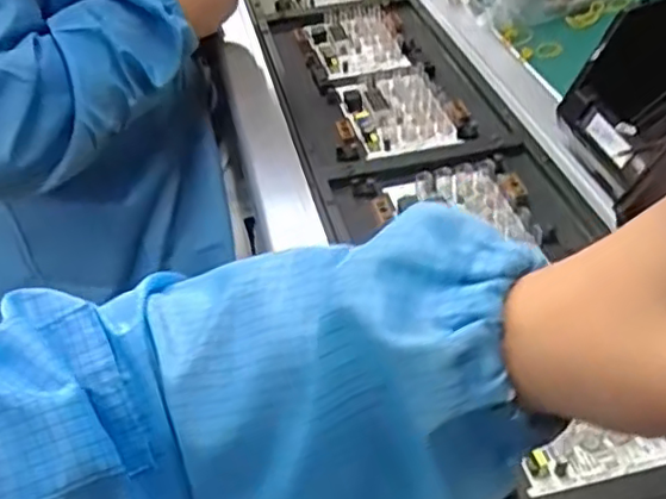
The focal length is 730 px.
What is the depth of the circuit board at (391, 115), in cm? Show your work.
Edge pixels: (349, 124), (447, 104)
Physical size: about 9.6 cm
Size in pixels = sqrt((447 - 349)^2 + (124 - 104)^2) = 100 px
Distance = focal length * physical size / size in pixels = 730 * 9.6 / 100 = 70.1 cm
